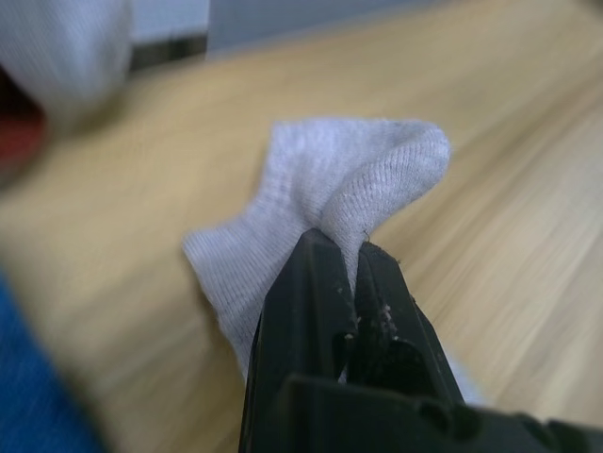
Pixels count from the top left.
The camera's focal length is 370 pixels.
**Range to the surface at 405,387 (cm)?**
6.4 centimetres

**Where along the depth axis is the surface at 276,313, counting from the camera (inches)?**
2.7 inches

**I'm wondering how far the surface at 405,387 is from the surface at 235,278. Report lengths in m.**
0.055 metres

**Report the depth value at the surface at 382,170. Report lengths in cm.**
9.2 centimetres

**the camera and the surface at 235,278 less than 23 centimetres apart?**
yep

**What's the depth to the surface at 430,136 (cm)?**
10.2 centimetres

